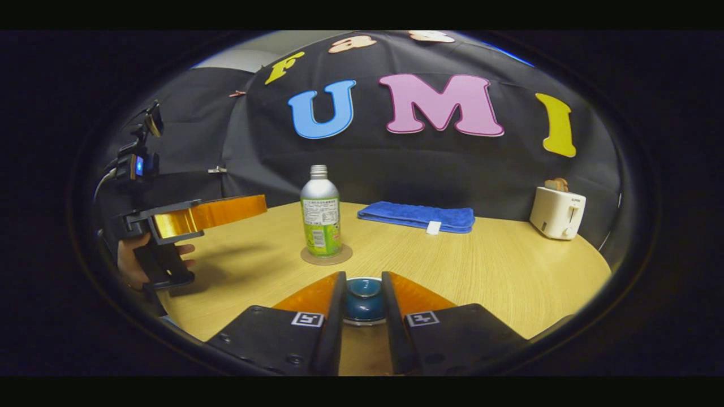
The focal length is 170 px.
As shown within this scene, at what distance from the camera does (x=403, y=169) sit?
1.879 feet

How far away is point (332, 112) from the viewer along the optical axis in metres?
0.550

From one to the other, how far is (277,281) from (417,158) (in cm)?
55.0

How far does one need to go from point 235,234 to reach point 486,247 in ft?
2.225

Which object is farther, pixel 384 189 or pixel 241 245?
pixel 384 189

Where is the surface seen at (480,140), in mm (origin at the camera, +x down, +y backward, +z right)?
(-265, -363, 359)

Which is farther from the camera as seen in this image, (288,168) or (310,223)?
(288,168)

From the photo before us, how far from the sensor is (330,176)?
2.450 ft

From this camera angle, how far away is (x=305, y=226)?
297 millimetres

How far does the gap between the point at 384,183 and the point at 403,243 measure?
0.350 meters

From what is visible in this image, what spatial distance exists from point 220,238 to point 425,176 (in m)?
0.717

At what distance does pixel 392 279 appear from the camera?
0.411ft

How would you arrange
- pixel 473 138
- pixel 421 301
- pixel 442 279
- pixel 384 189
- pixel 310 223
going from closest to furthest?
pixel 421 301 → pixel 442 279 → pixel 310 223 → pixel 473 138 → pixel 384 189

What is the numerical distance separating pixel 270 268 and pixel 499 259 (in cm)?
44.2

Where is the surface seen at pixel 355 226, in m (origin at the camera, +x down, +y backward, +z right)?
(0.030, -0.476, -0.019)

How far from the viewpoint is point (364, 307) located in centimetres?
10.9

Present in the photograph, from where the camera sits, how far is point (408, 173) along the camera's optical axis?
0.573 meters

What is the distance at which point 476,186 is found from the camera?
0.457m

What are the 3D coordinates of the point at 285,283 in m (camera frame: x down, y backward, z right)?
(0.116, -0.226, -0.119)

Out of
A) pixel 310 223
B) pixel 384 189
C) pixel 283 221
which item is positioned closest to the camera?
pixel 310 223

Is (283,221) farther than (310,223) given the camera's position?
Yes

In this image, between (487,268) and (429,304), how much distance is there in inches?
9.33

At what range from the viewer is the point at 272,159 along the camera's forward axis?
2.549 feet
